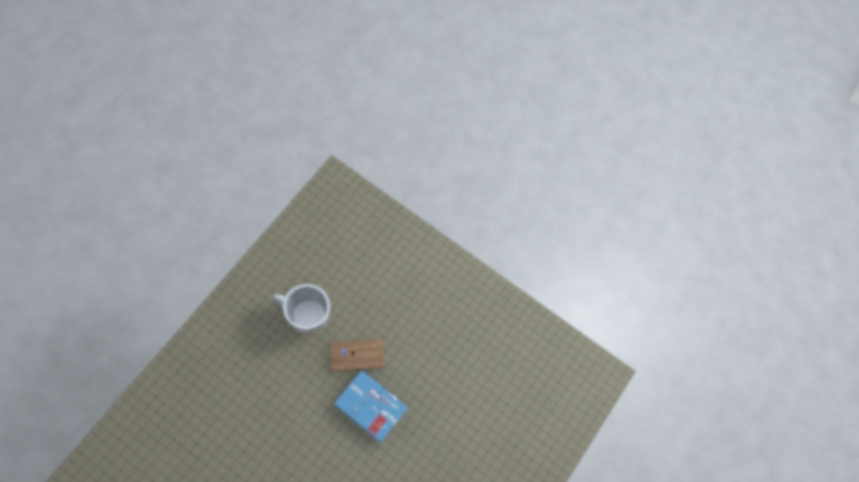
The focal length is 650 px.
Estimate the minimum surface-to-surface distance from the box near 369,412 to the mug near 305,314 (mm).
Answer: 99
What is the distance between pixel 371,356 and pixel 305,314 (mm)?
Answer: 137
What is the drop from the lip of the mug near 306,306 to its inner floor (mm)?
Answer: 67
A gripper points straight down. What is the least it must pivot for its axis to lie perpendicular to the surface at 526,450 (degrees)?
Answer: 0
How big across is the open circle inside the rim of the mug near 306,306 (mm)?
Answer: 69
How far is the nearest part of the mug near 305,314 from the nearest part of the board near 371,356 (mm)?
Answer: 28
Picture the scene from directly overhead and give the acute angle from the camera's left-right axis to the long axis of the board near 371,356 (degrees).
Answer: 5
